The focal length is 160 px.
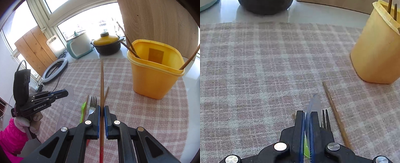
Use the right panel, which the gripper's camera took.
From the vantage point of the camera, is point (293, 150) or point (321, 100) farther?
point (321, 100)

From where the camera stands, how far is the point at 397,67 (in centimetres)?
25.7

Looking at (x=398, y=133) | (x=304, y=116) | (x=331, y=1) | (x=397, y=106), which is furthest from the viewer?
(x=331, y=1)

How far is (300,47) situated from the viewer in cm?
31.0

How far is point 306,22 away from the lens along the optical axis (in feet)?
1.244

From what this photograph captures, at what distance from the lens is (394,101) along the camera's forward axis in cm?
29.4

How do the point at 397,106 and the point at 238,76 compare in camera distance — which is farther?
the point at 397,106

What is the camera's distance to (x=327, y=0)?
468 millimetres

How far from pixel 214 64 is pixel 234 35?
0.083m

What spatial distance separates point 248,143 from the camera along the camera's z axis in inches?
7.17

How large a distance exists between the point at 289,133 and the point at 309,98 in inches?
6.15

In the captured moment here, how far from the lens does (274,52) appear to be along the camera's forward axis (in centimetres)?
28.4

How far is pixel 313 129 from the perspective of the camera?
3.78 inches

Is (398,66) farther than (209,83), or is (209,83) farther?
(398,66)

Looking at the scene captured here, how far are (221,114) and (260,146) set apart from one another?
0.227 ft

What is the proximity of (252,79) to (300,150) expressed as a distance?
0.180 m

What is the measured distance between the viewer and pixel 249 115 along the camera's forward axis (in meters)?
0.204

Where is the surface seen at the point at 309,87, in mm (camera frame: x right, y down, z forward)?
(16, 10, 259)

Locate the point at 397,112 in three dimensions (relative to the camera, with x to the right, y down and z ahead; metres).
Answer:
(0.206, 0.068, 0.278)

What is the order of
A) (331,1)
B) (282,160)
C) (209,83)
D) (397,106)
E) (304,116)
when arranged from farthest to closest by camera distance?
(331,1)
(397,106)
(209,83)
(304,116)
(282,160)

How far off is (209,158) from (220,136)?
1.37 inches

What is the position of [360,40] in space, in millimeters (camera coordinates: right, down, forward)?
(123, -83, 292)

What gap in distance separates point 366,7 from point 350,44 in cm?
29.2
